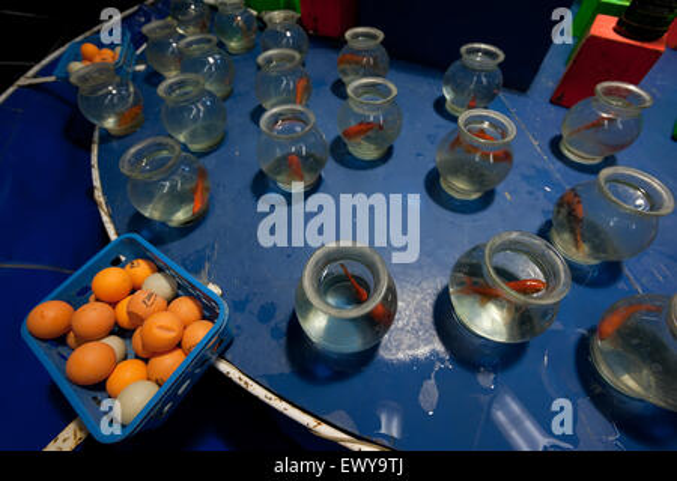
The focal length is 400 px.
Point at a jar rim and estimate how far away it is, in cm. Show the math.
Pixel: (549, 259)
Opposite edges: (486, 244), (567, 290)
Size in the image = sqrt((567 - 486)**2 + (290 - 244)**2) = 93 px
Real size ~ 7.7 cm
Depth = focal length * real size / size in the image = 400 * 7.7 / 93 = 33.1 cm
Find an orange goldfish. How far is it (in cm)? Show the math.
Pixel: (622, 317)
Opposite edges: (598, 331), (656, 305)
Size in the image = sqrt((656 - 598)**2 + (331 - 305)**2) = 64 px
Real size ~ 5.6 cm
Depth = focal length * real size / size in the image = 400 * 5.6 / 64 = 35.0 cm
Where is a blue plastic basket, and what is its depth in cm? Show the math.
Pixel: (176, 381)
Opposite edges: (86, 426), (175, 263)
Size in the image = sqrt((175 - 86)**2 + (426 - 263)**2) = 186 px
Real size ~ 16.7 cm
Depth = focal length * real size / size in the image = 400 * 16.7 / 186 = 35.9 cm
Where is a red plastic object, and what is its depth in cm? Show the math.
Pixel: (605, 62)
Opposite edges: (551, 98), (664, 36)
Size in the image = sqrt((664 - 551)**2 + (98 - 36)**2) = 129 px
Real size ~ 17.8 cm
Depth = focal length * real size / size in the image = 400 * 17.8 / 129 = 55.2 cm
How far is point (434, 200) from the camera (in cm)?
49.8
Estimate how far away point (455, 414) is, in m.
0.345
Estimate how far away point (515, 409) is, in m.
0.348
